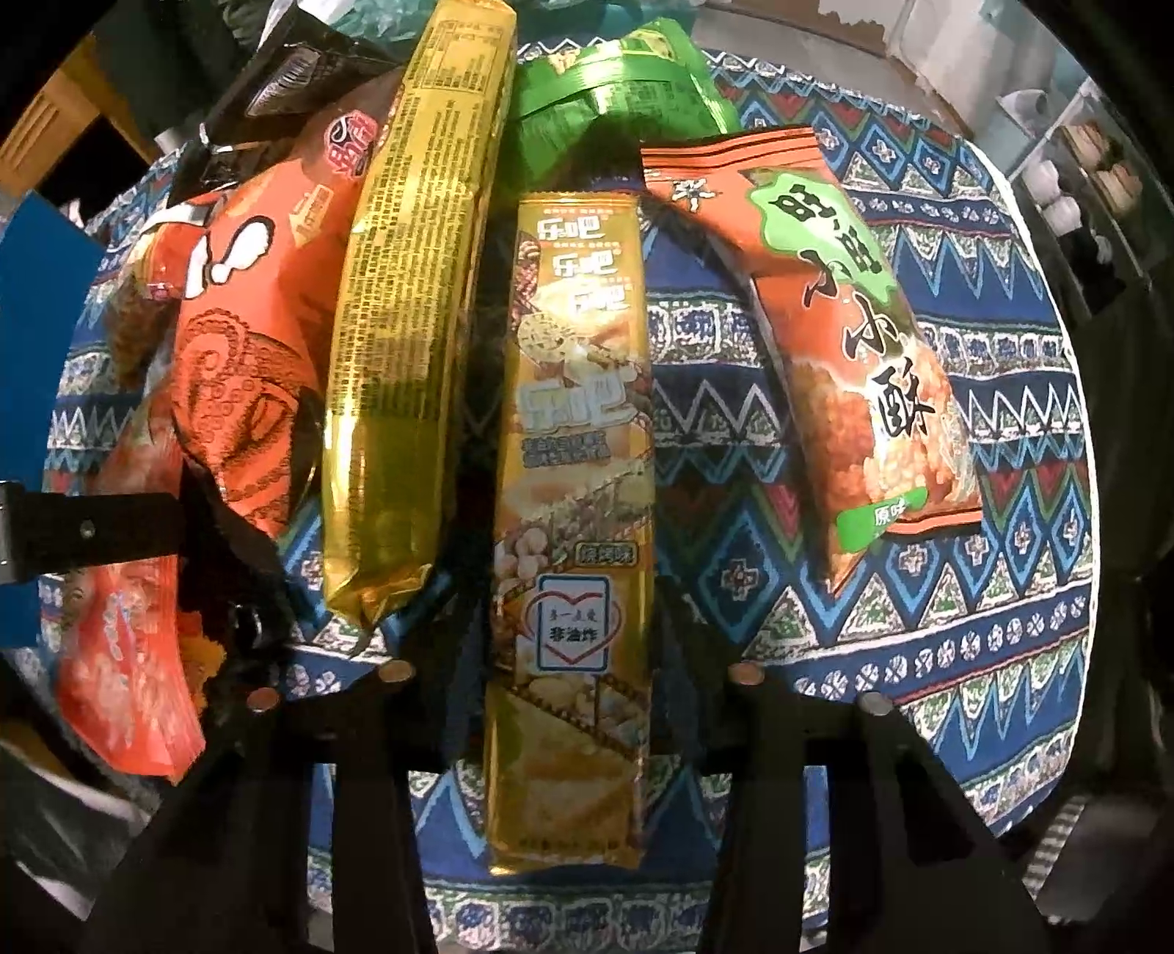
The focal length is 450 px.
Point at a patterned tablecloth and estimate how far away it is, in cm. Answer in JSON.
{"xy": [918, 660], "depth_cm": 12.1}
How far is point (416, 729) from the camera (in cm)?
6.7
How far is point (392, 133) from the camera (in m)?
0.088
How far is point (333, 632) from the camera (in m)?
0.133
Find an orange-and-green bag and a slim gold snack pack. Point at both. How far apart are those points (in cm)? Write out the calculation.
Orange-and-green bag: at (830, 329), depth ≈ 10.8 cm
Slim gold snack pack: at (575, 469), depth ≈ 11.2 cm
Difference across the image ≈ 8.2 cm
Depth difference = 11.2 − 10.8 = 0.4 cm
Distance = √(difference across the image² + depth difference²) = √(8.2² + 0.4²) = 8.2 cm
